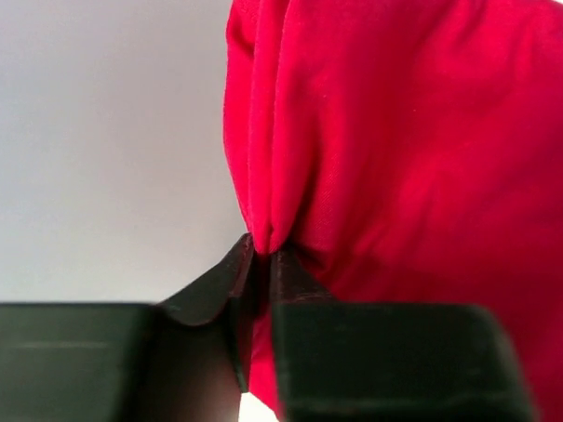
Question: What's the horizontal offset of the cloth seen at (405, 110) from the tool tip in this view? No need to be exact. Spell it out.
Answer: right: six centimetres

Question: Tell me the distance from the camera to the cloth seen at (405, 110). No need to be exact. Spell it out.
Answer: fifteen centimetres

